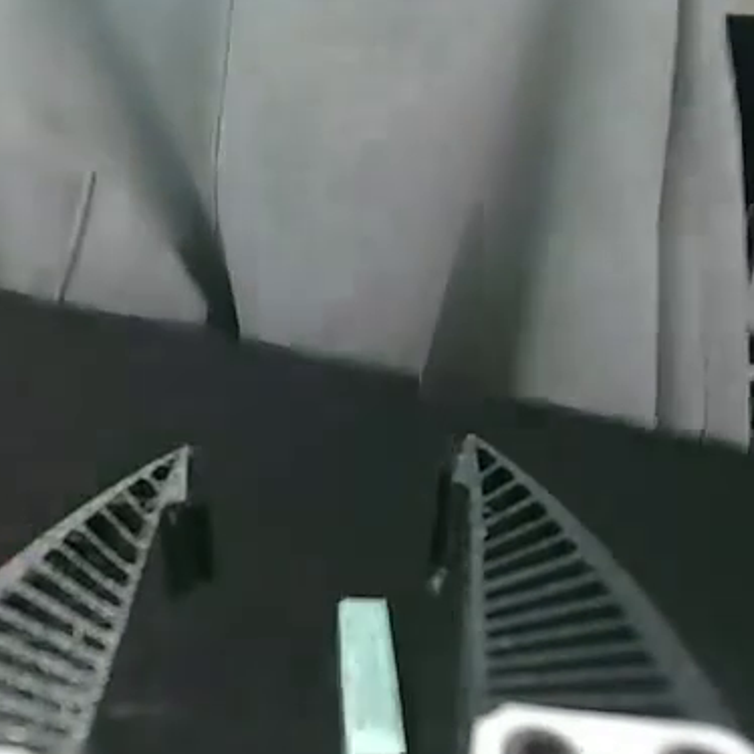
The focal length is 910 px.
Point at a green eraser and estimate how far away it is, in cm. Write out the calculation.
Pixel: (369, 684)
Opposite edges: (339, 695), (399, 692)
Apparent size = sqrt((399 - 339)^2 + (695 - 692)^2) = 60 px
Actual size ≈ 1.9 cm
Depth = focal length * actual size / apparent size = 910 * 1.9 / 60 = 28.8 cm
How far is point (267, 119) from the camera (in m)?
0.466
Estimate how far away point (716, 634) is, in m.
0.319
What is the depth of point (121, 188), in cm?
51.3
